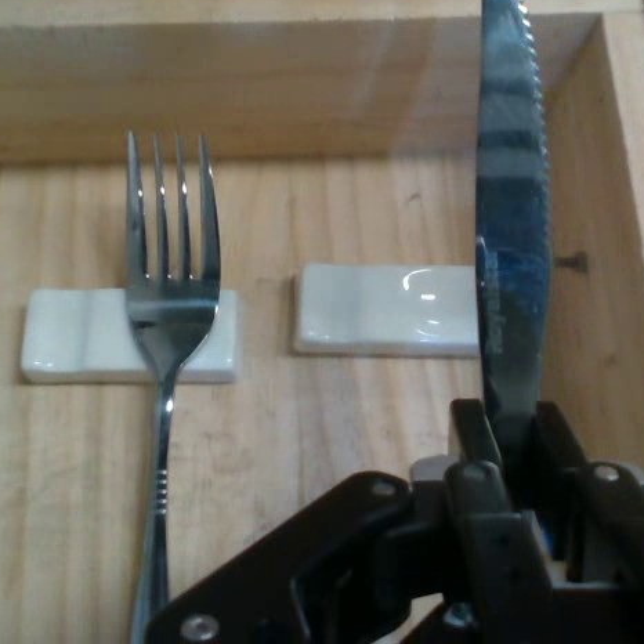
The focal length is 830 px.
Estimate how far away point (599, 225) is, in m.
0.272
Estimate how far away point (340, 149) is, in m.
0.335
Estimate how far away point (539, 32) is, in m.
0.272
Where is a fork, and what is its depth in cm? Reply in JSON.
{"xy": [170, 308], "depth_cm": 29.5}
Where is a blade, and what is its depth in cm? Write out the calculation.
Position in the image: (512, 143)
Edges: (477, 221), (547, 221)
Size in the image = 547 - 477 = 70 px
True size ≈ 1.4 cm
Distance from the camera = focal length · true size / size in the image = 830 · 1.4 / 70 = 16.6 cm
